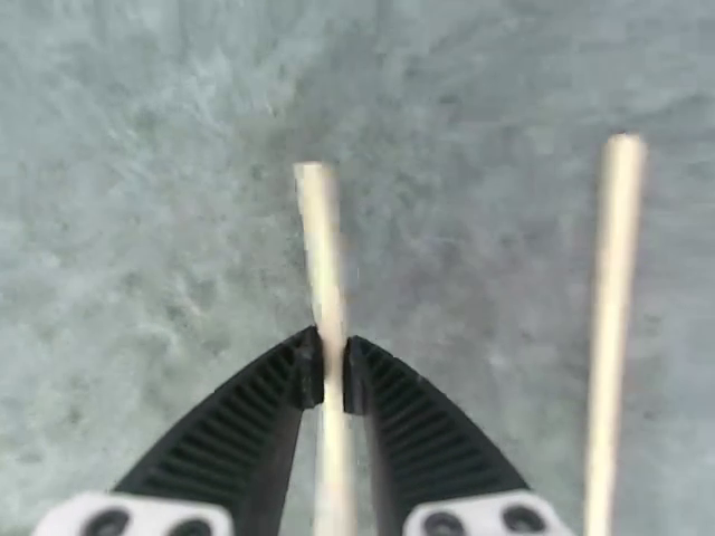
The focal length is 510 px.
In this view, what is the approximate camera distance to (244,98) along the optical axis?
4.87 inches

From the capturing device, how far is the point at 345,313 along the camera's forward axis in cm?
13.8

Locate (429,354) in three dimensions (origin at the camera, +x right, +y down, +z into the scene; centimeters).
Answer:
(2.1, 2.5, 13.9)

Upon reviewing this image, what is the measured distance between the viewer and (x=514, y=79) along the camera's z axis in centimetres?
11.7

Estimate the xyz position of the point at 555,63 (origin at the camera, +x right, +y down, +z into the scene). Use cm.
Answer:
(4.6, -4.6, 11.6)

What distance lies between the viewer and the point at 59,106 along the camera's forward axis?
128mm

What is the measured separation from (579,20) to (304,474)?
0.14 meters

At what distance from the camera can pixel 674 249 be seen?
12.6cm

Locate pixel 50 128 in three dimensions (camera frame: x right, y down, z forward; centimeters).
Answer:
(-7.7, -3.4, 13.0)

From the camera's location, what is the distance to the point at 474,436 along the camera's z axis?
0.305 ft

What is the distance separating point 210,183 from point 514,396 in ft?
0.33

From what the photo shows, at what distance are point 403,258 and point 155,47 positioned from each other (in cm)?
7.9

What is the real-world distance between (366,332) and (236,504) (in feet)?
0.22

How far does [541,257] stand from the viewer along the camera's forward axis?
129 millimetres

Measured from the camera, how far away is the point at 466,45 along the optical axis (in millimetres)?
116

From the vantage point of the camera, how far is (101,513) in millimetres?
70

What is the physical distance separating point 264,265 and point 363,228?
29mm

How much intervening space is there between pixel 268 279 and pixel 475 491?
77mm
